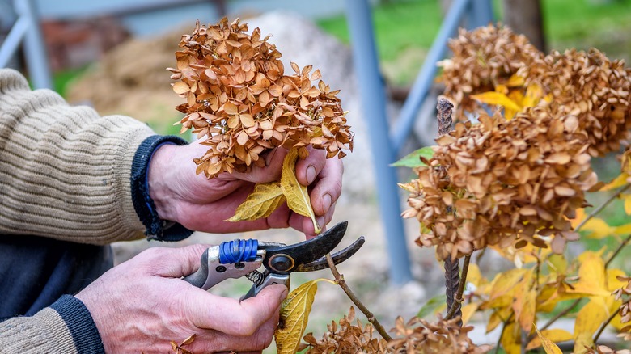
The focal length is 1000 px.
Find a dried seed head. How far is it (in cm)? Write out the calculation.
Position in the image: (251, 100)
Edges: (176, 58), (351, 150)
Span in the image = sqrt((351 - 176)**2 + (150 - 58)**2) = 198 px
True span ~ 12.9 cm
Depth = focal length * true span / span in the image = 1000 * 12.9 / 198 = 65.2 cm
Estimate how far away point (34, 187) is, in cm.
84.2
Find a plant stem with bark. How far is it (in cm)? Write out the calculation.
Position in the image: (449, 262)
Edges: (442, 99), (460, 325)
Span in the image = sqrt((460 - 442)**2 + (325 - 99)**2) = 227 px
True span ~ 14.9 cm
Depth = focal length * true span / span in the image = 1000 * 14.9 / 227 = 65.6 cm
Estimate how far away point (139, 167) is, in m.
0.843
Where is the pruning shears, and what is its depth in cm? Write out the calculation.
Position in the image: (269, 259)
Edges: (184, 278), (363, 242)
Span in the image = sqrt((363 - 184)**2 + (278 - 242)**2) = 183 px
True span ~ 12.7 cm
Depth = focal length * true span / span in the image = 1000 * 12.7 / 183 = 69.4 cm
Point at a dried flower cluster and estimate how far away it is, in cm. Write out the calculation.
Position in the image: (502, 184)
Edges: (404, 217), (586, 153)
Span in the image = sqrt((586 - 404)**2 + (217 - 153)**2) = 193 px
True span ~ 11.1 cm
Depth = focal length * true span / span in the image = 1000 * 11.1 / 193 = 57.5 cm
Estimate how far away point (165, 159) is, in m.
0.844
